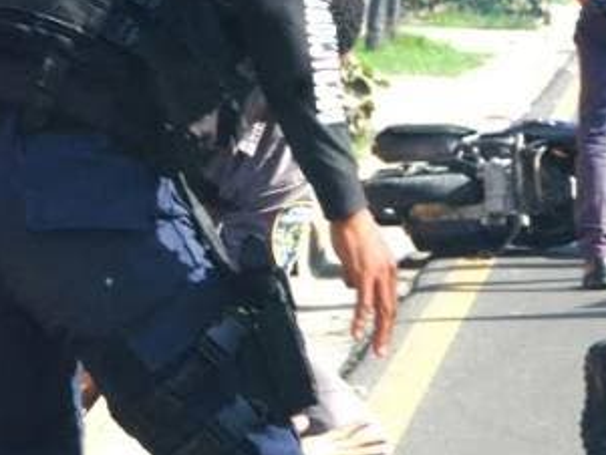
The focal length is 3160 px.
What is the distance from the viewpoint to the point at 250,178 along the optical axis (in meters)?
5.28

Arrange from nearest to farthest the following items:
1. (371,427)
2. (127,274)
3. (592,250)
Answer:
1. (127,274)
2. (371,427)
3. (592,250)

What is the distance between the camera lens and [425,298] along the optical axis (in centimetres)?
1145

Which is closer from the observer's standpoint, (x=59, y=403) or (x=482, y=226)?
(x=59, y=403)

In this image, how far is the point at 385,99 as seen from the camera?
70.3 ft

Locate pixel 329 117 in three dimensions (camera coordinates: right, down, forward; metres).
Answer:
(0.03, -0.15, 4.20)

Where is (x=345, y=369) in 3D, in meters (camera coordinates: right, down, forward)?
(0.13, 0.43, 9.54)

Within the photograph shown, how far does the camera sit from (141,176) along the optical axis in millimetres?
4236

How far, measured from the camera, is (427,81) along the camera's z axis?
24.7 meters

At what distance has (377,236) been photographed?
4237 millimetres

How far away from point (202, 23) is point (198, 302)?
0.38 meters

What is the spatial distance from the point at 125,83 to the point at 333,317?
6.59m

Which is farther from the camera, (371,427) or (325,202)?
(371,427)

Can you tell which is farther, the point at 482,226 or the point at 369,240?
the point at 482,226

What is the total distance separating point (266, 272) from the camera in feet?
13.9

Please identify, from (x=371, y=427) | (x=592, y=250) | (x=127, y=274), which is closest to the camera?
(x=127, y=274)

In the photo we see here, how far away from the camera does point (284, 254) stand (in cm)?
533

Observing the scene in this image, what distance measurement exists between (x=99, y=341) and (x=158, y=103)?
12.9 inches

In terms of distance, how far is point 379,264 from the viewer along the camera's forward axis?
423 cm

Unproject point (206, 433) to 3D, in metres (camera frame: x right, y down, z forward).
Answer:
(-0.13, 0.27, 4.17)

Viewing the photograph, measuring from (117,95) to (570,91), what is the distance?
66.6ft

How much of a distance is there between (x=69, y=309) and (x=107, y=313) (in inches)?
2.2

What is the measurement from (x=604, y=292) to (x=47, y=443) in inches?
282
